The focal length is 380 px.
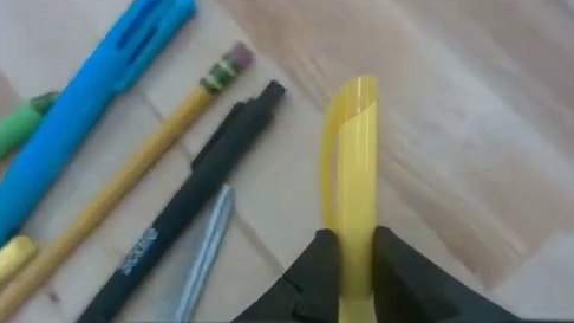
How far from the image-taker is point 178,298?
0.441 feet

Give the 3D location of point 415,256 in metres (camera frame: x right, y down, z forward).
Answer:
(0.029, 0.021, 0.084)

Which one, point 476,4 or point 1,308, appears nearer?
point 476,4

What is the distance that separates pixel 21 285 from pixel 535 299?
179 millimetres

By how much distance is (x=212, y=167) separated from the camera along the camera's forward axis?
0.134 metres

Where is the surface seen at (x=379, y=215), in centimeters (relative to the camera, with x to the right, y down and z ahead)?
(3.0, 1.7, 12.1)

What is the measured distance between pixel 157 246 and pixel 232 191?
0.032 m

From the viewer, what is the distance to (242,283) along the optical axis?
13.0 cm

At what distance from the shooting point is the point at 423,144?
121 mm

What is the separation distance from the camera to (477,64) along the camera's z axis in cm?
12.0

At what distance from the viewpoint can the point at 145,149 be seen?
5.68 inches

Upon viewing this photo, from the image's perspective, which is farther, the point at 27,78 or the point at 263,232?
the point at 27,78

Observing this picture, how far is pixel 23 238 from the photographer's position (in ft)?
0.501

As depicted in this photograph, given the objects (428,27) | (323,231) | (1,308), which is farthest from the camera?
(1,308)

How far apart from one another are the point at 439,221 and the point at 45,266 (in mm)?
144

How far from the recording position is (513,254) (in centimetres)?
10.8

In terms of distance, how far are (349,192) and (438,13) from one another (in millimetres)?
69

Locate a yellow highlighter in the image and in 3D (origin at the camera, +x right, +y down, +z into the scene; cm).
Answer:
(351, 166), at (1.8, 0.1, 10.9)
